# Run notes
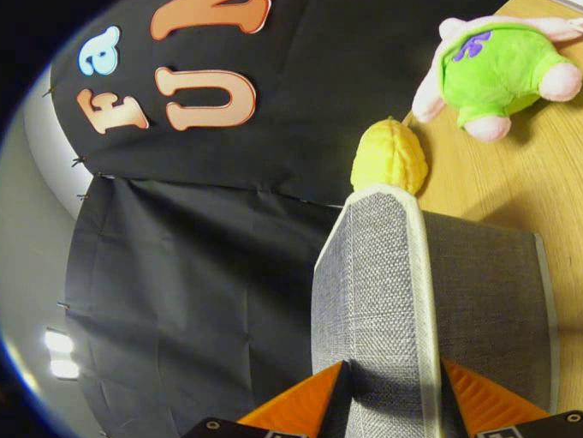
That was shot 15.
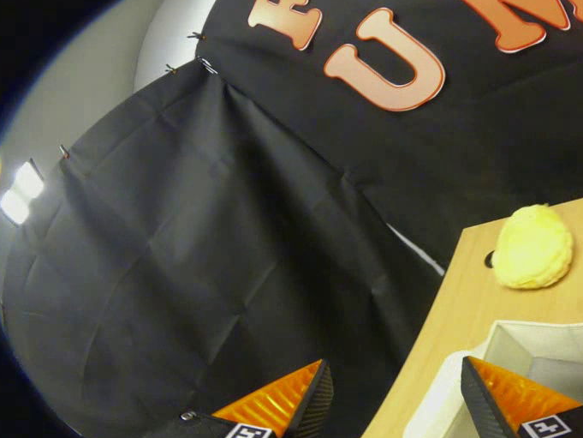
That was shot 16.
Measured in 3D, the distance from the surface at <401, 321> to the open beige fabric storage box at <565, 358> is 76cm.
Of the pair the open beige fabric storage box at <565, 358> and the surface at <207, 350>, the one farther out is the surface at <207, 350>.
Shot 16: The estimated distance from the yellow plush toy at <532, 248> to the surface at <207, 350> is 94cm.
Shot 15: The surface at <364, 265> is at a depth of 14cm.
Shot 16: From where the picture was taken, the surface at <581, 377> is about 15cm away.
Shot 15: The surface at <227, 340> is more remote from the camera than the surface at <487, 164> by 68cm.
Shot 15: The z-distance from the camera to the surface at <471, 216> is 29cm.
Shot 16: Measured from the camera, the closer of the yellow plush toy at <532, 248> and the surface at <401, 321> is the yellow plush toy at <532, 248>.
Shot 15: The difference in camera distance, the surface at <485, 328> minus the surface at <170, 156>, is -92cm.
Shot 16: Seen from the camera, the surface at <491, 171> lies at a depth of 59cm.
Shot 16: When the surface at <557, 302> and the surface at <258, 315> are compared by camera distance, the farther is the surface at <258, 315>.
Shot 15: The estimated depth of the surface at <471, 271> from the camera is 14cm.
